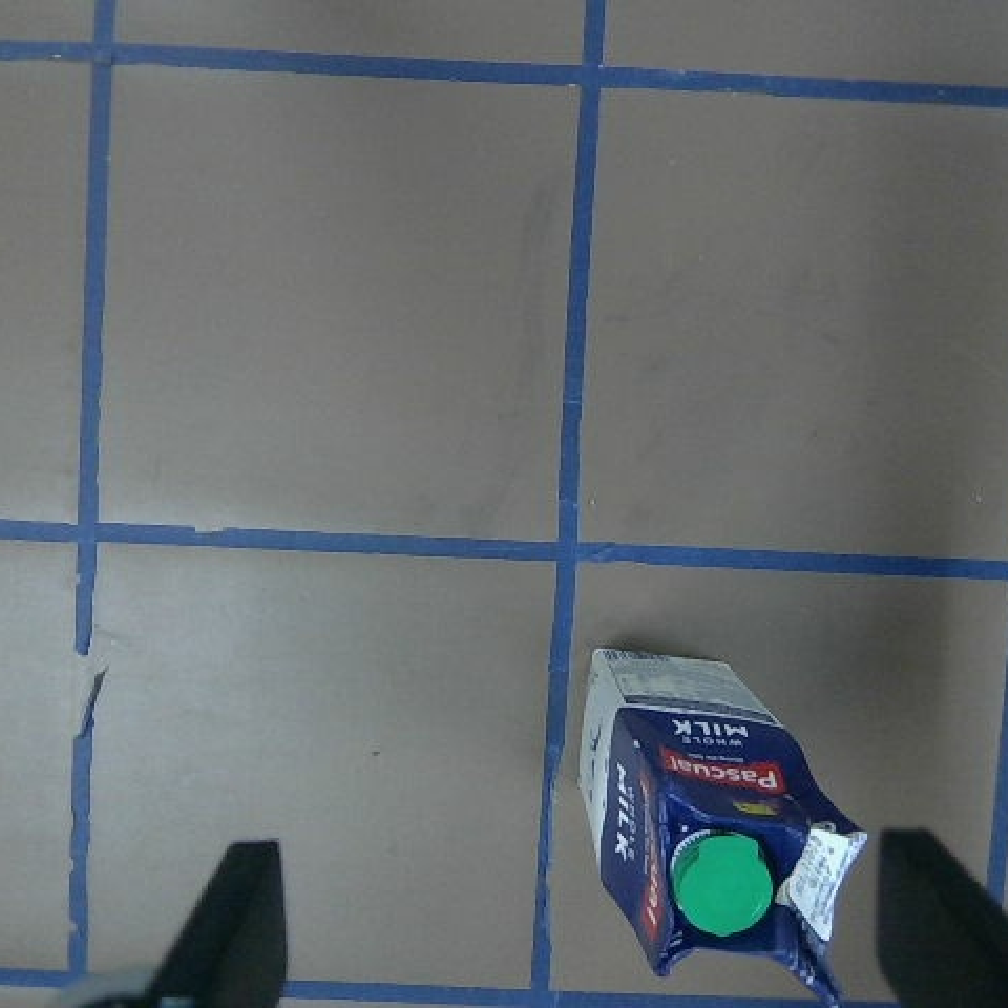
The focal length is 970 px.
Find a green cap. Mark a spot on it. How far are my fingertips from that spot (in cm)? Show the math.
Where the fingertips would meet: at (576, 862), depth ~ 16.0 cm
Green cap: at (719, 872), depth ~ 31.4 cm
Ahead = object depth - fingertip depth = 31.4 - 16.0 = 15.4 cm
Right of the fingertips ~ 5.7 cm
Down from the fingertips ~ 6.2 cm
Distance = sqrt(ahead**2 + right**2 + down**2) = sqrt(15.4**2 + 5.7**2 + 6.2**2) = 17.6 cm
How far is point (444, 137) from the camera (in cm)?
48.6
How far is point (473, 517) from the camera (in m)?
0.50
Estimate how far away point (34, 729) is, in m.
0.50
